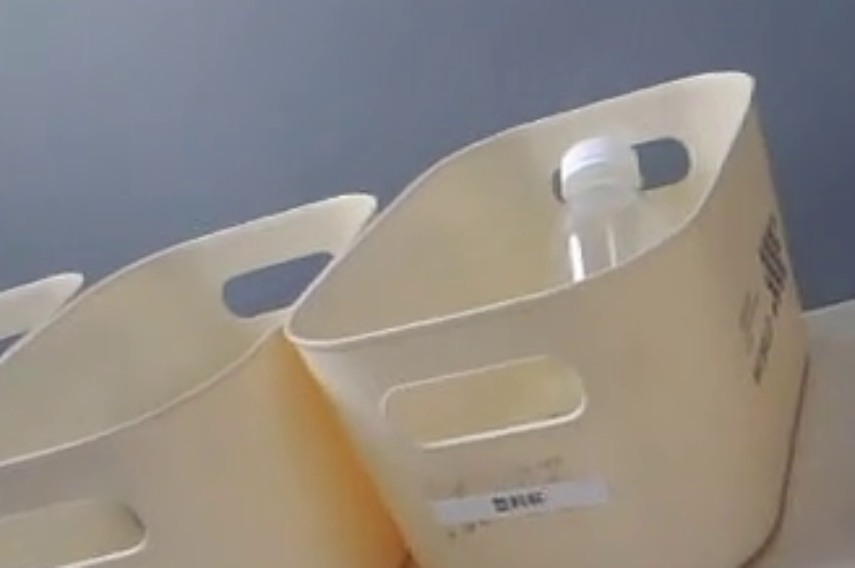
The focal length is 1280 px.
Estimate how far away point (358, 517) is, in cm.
55.1
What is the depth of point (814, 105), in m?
0.95
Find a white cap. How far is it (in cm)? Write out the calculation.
Position in the image: (595, 162)
Edge pixels: (561, 170), (636, 161)
Size in pixels = sqrt((636 - 561)^2 + (170 - 161)^2) = 76 px
Physical size ≈ 3.9 cm
Distance from the camera = focal length * physical size / size in pixels = 1280 * 3.9 / 76 = 65.7 cm
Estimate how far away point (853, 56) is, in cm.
92.7
